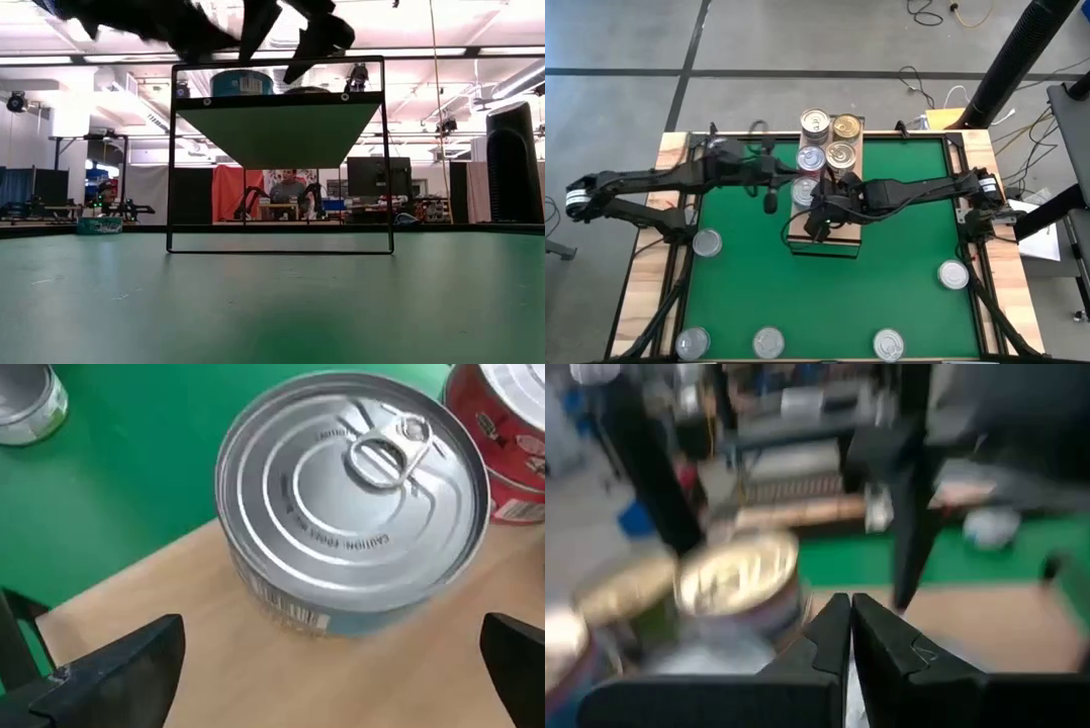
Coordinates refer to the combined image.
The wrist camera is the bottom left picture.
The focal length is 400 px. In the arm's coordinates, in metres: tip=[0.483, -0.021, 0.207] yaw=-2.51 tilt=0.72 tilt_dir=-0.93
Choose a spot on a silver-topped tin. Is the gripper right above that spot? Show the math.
Silver-topped tin: at (352, 507)
Spot straight below the gripper: (332, 669)
Gap right in the image ~ 0.004 m
Gap up in the image ~ 0.041 m
Image right, in the arm's axes = (cos(yaw), sin(yaw)) = (cos(-2.51), sin(-2.51)) = (-0.807, -0.590)
Image up, in the arm's axes = (-sin(yaw), cos(yaw)) = (0.590, -0.807)
Move = gap right * image right + gap up * image up = 0.004 * (-0.807, -0.590) + 0.041 * (0.590, -0.807) = (0.021, -0.035) m
Goal = tip + move = (0.483, -0.021) + (0.021, -0.035) = (0.504, -0.056) m
Distance to move = sqrt(0.021**2 + (-0.035)**2) = 0.041 m
Lined up (within 0.02 m)? 0.041 >= 0.02, so no
